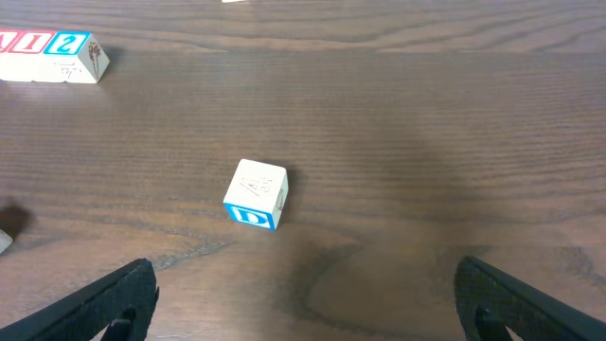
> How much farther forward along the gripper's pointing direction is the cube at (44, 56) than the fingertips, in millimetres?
187 mm along the approach axis.
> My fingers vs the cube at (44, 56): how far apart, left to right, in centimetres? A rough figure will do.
From here, 21 cm left.
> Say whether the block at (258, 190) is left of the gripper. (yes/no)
yes
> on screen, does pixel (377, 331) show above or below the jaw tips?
Pixel (377, 331) appears below the jaw tips in the photo.
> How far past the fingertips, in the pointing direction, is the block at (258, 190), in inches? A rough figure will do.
About 3 in, forward only.
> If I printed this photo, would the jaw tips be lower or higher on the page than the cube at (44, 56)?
The jaw tips are lower in the photo.
